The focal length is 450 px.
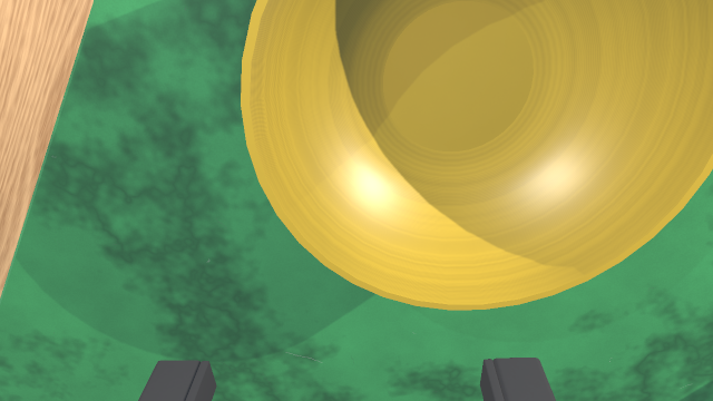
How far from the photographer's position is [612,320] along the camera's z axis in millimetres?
271

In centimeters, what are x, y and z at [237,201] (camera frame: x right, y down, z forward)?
(-6.3, 0.0, 23.6)

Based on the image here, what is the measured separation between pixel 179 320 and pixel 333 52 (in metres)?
0.190

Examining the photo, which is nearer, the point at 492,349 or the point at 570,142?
the point at 570,142

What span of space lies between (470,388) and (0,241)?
3.562 ft

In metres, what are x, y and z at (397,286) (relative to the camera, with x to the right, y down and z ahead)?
(0.017, 0.037, 0.191)

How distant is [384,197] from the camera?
21.3 centimetres

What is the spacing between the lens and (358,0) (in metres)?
0.177

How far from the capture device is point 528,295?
0.615ft

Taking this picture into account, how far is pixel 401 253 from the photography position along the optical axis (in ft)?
0.673

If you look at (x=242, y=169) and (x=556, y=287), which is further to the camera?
(x=242, y=169)

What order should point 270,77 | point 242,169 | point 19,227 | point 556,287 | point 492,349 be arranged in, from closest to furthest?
point 270,77
point 556,287
point 242,169
point 492,349
point 19,227

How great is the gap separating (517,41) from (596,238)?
91mm

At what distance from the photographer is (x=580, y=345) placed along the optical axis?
28.1 centimetres

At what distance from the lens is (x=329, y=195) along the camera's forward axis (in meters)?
0.197

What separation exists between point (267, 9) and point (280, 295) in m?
0.173

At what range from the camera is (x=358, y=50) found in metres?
0.193
